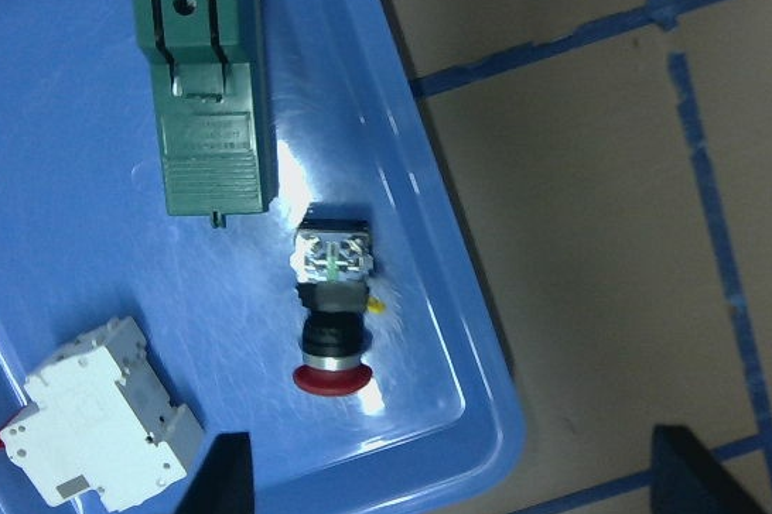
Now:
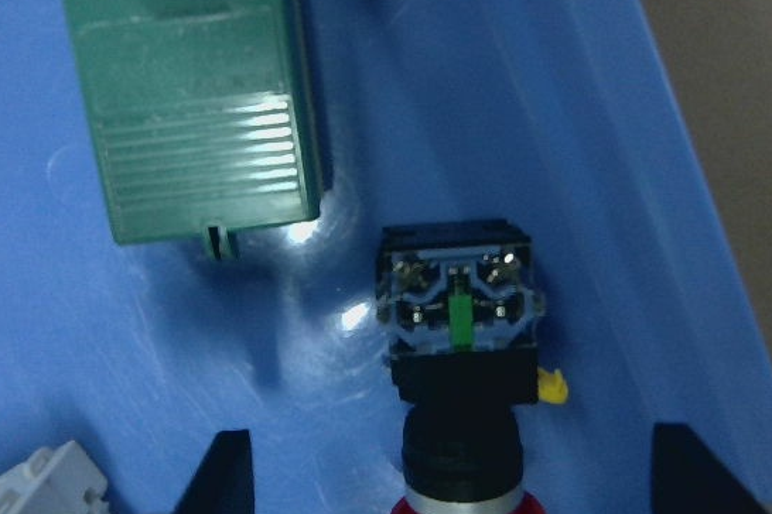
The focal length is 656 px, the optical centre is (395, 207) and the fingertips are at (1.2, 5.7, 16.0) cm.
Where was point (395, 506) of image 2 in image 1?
[299, 364]
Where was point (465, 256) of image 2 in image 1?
[336, 237]
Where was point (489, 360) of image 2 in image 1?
[345, 289]
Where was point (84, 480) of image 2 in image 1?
[136, 337]
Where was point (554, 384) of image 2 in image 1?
[376, 303]
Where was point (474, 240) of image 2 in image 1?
[341, 230]
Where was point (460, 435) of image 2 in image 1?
[330, 325]
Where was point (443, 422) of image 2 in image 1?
[322, 318]
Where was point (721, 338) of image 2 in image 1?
[457, 288]
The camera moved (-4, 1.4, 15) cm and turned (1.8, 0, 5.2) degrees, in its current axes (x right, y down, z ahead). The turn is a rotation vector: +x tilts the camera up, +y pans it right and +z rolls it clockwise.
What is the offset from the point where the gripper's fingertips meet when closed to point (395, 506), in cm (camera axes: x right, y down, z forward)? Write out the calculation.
Match in image 1: (299, 364)
Lens distortion: small
Without the rotation = (299, 364) rotated by (-1.8, 0, -5.2) degrees = (314, 394)
Shift in y = 394 - 506 = -112 px
Pixels from centre = 394 - 207 = 187 px
Depth = (focal length * move down - pixels from centre * move ahead) / shift = (656 * 1.4 - 187 * 15) / (-112) = (918.4 - 2805) / (-112) = -1886.6 / (-112) = 16.8 cm
Right of the camera = (x - centre x) * depth / focal length = (395 - 395) * 16.8 / 656 = 0.0 cm
Down from the camera = (y - centre y) * depth / focal length = (506 - 207) * 16.8 / 656 = 7.7 cm
From the fingertips = (right, down, depth) - fingertips = (0.0, 7.7, 16.8) - (1.2, 5.7, 16.0) = (-1.2, 2.0, 0.8) cm
Between the fingers? no
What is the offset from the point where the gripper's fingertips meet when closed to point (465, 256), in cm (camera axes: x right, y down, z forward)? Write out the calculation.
Match in image 1: (336, 237)
Lens distortion: small
Without the rotation = (336, 237) rotated by (-1.8, 0, -5.2) degrees = (340, 263)
Shift in x = 340 - 465 = -125 px
Pixels from centre = 340 - 395 = -55 px
Depth = (focal length * move right - pixels from centre * move ahead) / shift = (656 * (-4) - (-55) * 15) / (-125) = (-2624 - (-825)) / (-125) = -1799 / (-125) = 14.4 cm
Right of the camera = (x - centre x) * depth / focal length = (465 - 395) * 14.4 / 656 = 1.5 cm
Down from the camera = (y - centre y) * depth / focal length = (256 - 207) * 14.4 / 656 = 1.1 cm
From the fingertips = (right, down, depth) - fingertips = (1.5, 1.1, 14.4) - (1.2, 5.7, 16.0) = (0.3, -4.6, -1.6) cm
Between the fingers? no
